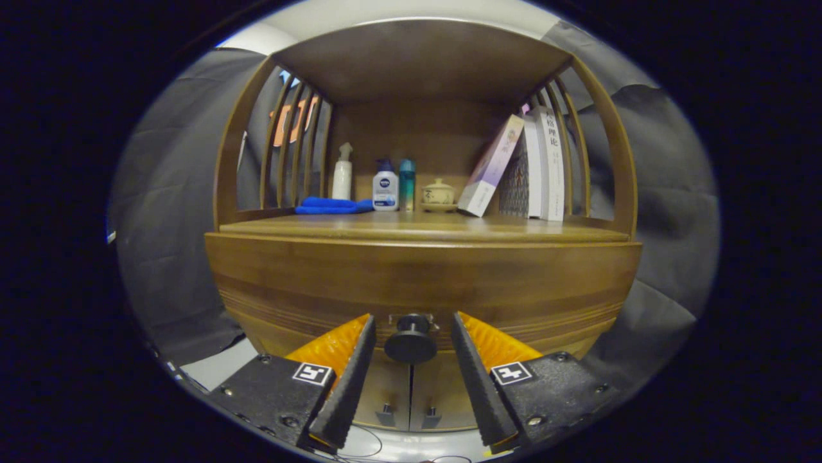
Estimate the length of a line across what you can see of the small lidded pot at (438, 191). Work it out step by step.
Real size ~ 6.8 cm
Edges: (422, 195), (454, 195)
Apparent size = 454 - 422 = 32 px
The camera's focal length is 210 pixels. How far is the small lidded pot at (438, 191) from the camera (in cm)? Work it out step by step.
Depth = focal length * real size / apparent size = 210 * 6.8 / 32 = 44.6 cm
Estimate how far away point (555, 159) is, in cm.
28.9
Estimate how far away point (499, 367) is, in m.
0.07
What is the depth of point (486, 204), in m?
0.33
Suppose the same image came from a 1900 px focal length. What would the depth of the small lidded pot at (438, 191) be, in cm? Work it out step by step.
Depth = focal length * real size / apparent size = 1900 * 6.8 / 32 = 403.8 cm
